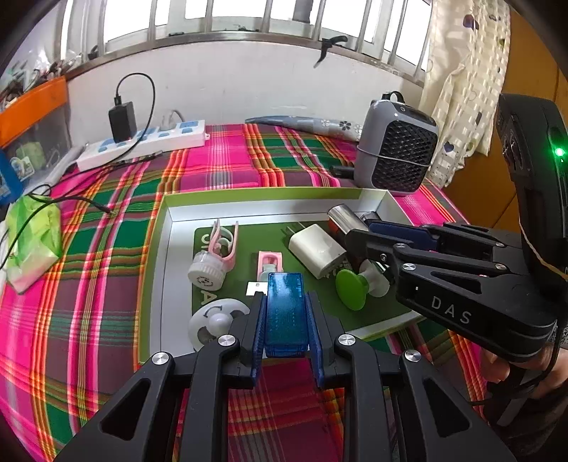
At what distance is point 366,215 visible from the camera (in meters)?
0.205

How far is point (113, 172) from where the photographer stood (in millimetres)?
256

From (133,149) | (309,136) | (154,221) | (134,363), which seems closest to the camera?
(134,363)

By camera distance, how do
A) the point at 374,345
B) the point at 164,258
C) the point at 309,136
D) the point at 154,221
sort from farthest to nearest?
the point at 309,136, the point at 154,221, the point at 164,258, the point at 374,345

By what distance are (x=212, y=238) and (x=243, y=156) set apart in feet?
0.615

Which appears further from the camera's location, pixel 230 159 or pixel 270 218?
pixel 230 159

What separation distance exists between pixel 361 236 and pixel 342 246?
0.044 meters

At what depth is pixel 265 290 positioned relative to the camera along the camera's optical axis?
121mm

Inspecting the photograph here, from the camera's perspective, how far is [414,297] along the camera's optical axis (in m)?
0.081

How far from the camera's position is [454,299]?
0.063 meters

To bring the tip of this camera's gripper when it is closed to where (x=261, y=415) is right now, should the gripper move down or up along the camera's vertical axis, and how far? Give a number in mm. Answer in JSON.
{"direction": "down", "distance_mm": 76}

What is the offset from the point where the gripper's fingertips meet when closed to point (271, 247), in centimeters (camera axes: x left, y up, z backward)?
(1.0, 3.0, -6.7)

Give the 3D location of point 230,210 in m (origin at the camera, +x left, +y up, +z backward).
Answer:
(0.051, 0.031, -0.207)

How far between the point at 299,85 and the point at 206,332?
1.959 ft

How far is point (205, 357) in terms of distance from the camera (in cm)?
6.6

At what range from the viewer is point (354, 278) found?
0.150m

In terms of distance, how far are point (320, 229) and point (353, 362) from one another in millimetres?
137

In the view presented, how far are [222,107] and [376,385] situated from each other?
0.593 m

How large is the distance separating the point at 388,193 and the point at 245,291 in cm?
18.9

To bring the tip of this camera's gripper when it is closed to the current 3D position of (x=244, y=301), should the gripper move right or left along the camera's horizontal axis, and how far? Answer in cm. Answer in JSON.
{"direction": "left", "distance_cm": 2.9}

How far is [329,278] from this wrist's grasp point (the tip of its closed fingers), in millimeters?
66

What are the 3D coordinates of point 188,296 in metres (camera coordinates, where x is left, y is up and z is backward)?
(0.073, -0.042, -0.154)

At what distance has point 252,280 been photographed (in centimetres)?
17.3

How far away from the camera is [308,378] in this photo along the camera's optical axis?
128mm

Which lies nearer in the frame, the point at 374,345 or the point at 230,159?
the point at 374,345

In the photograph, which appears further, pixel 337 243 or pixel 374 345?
pixel 337 243

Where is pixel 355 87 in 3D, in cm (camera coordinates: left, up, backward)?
(-21.7, 46.1, -50.9)
